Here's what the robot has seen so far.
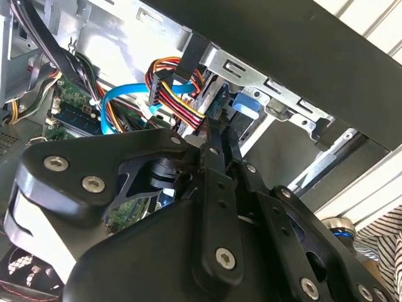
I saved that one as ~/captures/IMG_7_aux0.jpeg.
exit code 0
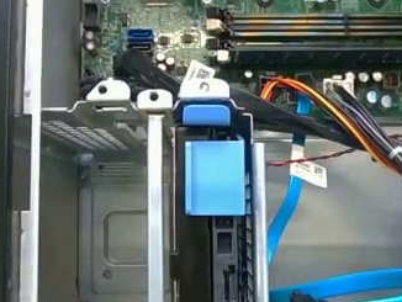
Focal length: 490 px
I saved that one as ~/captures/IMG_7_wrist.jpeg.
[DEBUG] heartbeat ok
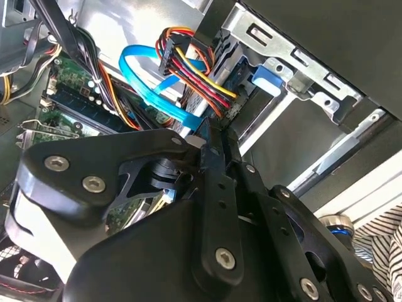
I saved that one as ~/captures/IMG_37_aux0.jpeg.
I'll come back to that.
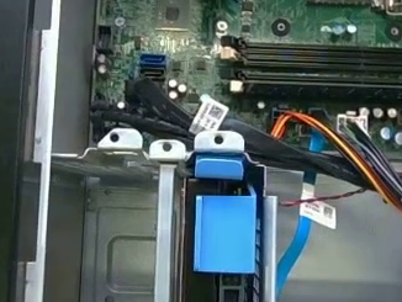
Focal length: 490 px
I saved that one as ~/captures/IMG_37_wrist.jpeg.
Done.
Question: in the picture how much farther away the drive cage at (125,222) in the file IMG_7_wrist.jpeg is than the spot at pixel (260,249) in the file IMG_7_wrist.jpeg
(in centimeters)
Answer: About 14.6 centimeters

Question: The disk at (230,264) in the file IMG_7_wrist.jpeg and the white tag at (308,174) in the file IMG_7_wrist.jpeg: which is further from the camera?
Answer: The white tag

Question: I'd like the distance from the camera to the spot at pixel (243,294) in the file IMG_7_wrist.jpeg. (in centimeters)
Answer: About 17.7 centimeters

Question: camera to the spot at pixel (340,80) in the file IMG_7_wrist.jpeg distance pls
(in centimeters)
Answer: About 29.8 centimeters

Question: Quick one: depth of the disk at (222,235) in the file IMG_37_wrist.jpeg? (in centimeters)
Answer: About 16.7 centimeters

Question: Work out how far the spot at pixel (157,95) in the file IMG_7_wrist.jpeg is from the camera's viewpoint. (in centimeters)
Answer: About 17.6 centimeters

